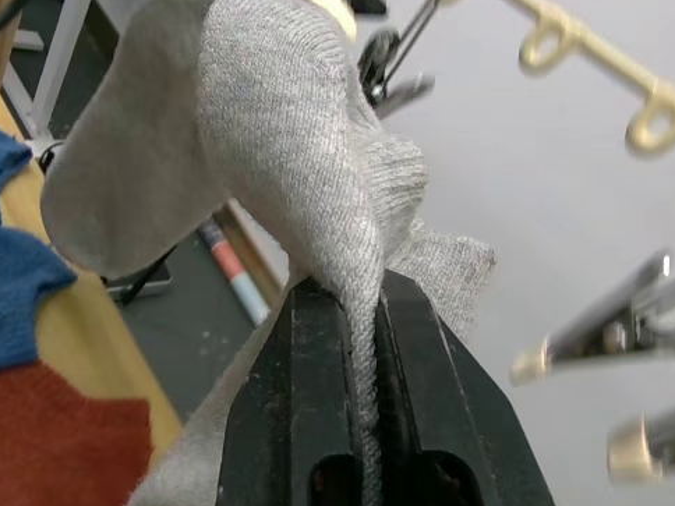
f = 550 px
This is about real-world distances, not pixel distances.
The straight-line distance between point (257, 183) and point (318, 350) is 4 centimeters.
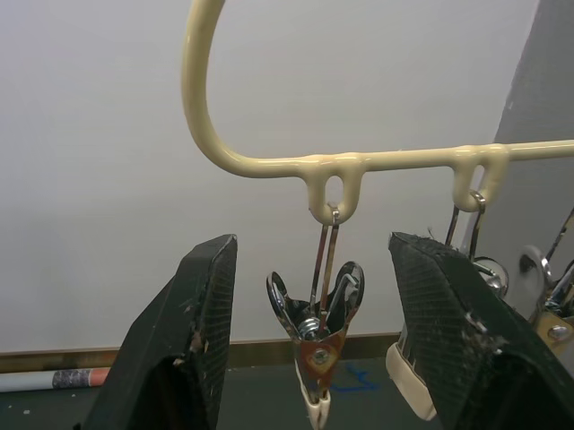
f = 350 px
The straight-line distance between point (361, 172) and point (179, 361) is 10 centimeters.
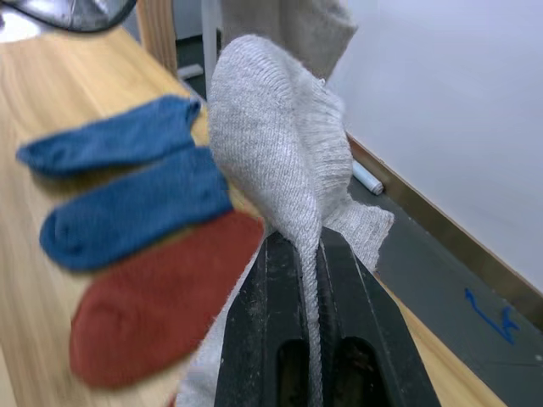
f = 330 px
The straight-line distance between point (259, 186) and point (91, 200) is 23 centimeters.
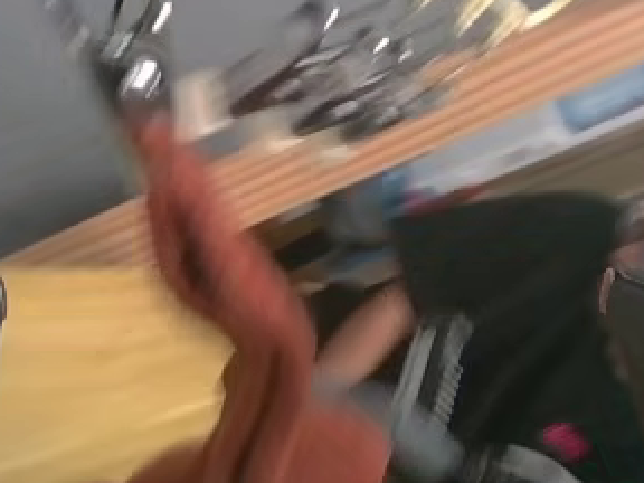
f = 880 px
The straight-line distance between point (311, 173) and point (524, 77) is 15 centimeters.
